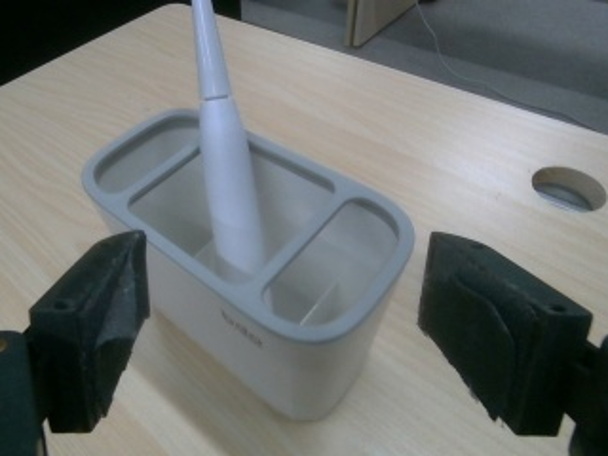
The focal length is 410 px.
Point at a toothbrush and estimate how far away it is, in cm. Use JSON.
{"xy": [223, 135], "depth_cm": 18.7}
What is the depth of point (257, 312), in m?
0.14
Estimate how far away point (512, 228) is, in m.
0.30
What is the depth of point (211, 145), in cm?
18.9
